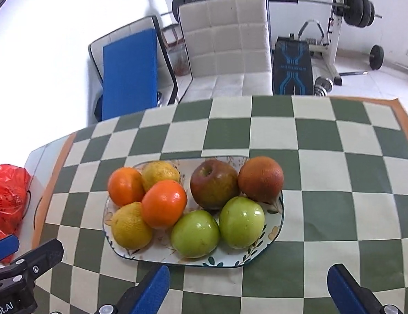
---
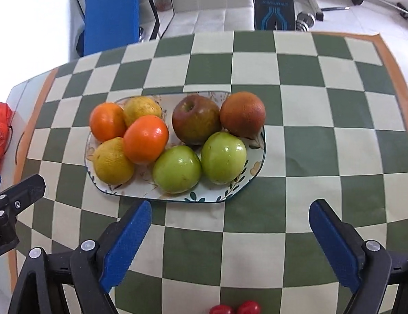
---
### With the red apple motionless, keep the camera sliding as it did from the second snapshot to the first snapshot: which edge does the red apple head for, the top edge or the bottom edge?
the bottom edge

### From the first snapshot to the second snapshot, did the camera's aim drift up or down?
down

